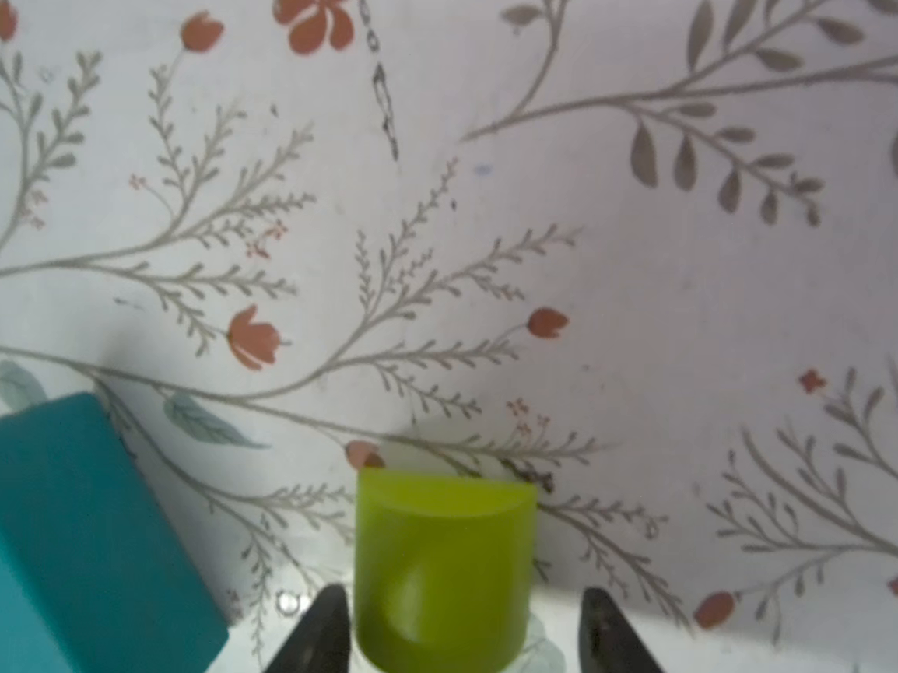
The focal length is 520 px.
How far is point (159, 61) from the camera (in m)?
0.101
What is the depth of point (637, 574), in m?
0.102
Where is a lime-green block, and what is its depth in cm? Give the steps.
Position in the image: (444, 569)
Endpoints: (353, 573), (531, 585)
Apparent size = √((531 − 353)² + (585 − 573)²) = 178 px
True size ≈ 3.1 cm
Distance from the camera = focal length × true size / apparent size = 520 × 3.1 / 178 = 9.1 cm
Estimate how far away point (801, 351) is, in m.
0.093
